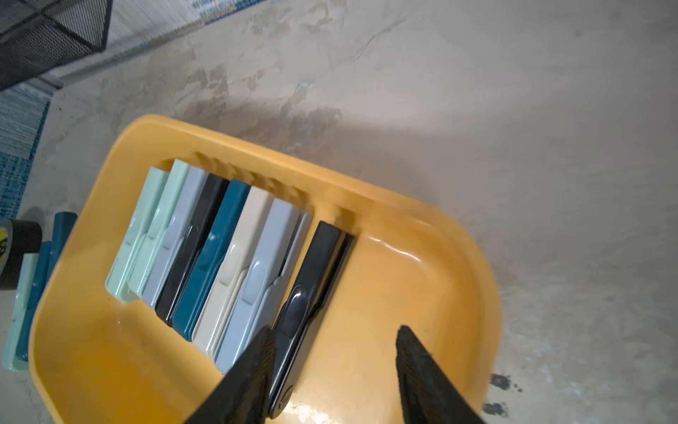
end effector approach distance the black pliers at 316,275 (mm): 77
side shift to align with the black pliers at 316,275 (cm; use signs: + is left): 1.6
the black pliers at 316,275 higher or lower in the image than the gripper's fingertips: higher
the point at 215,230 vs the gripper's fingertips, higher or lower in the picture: higher
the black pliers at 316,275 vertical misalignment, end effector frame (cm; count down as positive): 3.2
